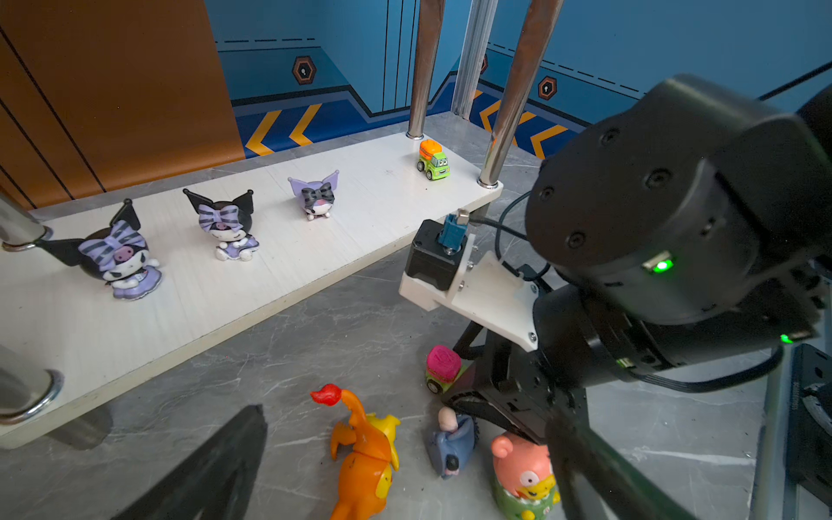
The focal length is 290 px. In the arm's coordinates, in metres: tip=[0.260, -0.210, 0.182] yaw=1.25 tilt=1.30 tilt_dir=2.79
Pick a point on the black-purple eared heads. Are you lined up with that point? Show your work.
Black-purple eared heads: at (226, 226)
Where the gripper would land if lowered vertically: (377, 510)
Error right in the picture ≈ -0.139 m
Error up in the picture ≈ 0.160 m
Picture right, in the arm's axes = (cos(yaw), sin(yaw)) = (cos(1.25), sin(1.25)) = (0.315, 0.949)
Picture up, in the arm's axes = (-sin(yaw), cos(yaw)) = (-0.949, 0.315)
Move = error right × picture right + error up × picture up = -0.139 × (0.315, 0.949) + 0.160 × (-0.949, 0.315) = (-0.196, -0.082) m
Goal = tip + move = (0.260, -0.210) + (-0.196, -0.082) = (0.064, -0.292) m
Distance to move = √((-0.196)² + (-0.082)²) = 0.212 m
Lined up (within 0.02 m)? 0.212 ≥ 0.02, so no
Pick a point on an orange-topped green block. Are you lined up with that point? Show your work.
Orange-topped green block: at (432, 159)
Where the gripper would land if lowered vertically: (377, 510)
Error right in the picture ≈ 0.049 m
Error up in the picture ≈ 0.337 m
Picture right, in the arm's axes = (cos(yaw), sin(yaw)) = (cos(1.25), sin(1.25)) = (0.315, 0.949)
Picture up, in the arm's axes = (-sin(yaw), cos(yaw)) = (-0.949, 0.315)
Move = error right × picture right + error up × picture up = 0.049 × (0.315, 0.949) + 0.337 × (-0.949, 0.315) = (-0.304, 0.153) m
Goal = tip + move = (0.260, -0.210) + (-0.304, 0.153) = (-0.044, -0.057) m
Distance to move = √((-0.304)² + 0.153²) = 0.340 m
Lined up (within 0.02 m)? 0.340 ≥ 0.02, so no
